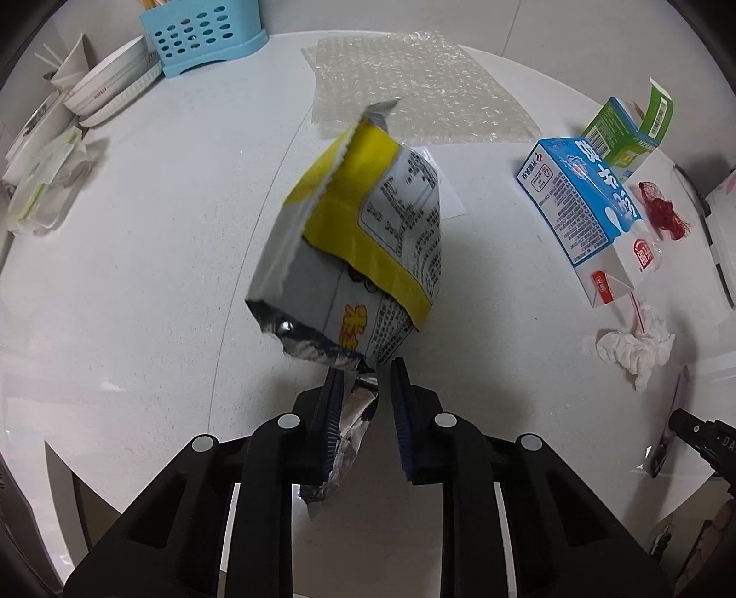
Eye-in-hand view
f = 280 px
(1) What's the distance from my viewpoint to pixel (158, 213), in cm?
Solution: ~15.5 centimetres
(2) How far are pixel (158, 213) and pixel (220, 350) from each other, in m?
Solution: ~0.118 metres
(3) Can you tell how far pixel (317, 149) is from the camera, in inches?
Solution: ~6.6 inches
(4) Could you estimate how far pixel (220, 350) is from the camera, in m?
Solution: ~0.130 metres
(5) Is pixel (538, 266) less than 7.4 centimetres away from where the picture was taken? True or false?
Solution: false
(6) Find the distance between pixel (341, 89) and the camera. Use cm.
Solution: ~19.1 centimetres
